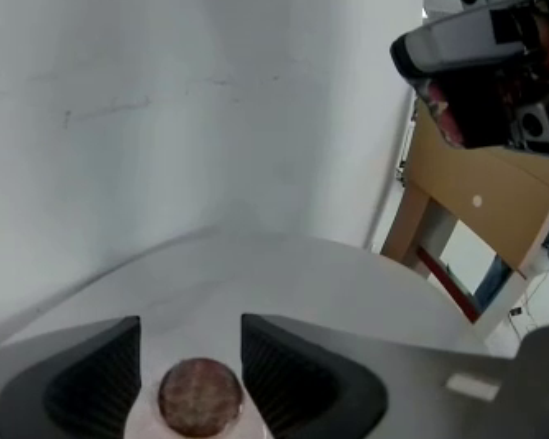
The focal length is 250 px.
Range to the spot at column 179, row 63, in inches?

Somewhere near 8.4 in.

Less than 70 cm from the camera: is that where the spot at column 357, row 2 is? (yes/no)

yes

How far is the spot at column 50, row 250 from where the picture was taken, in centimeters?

Around 17.9 cm.

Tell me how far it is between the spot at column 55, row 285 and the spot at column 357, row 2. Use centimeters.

Looks like 76.0 cm.

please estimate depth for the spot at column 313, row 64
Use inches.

Depth: 16.1 in.

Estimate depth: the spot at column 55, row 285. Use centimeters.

Looks like 19.6 cm.

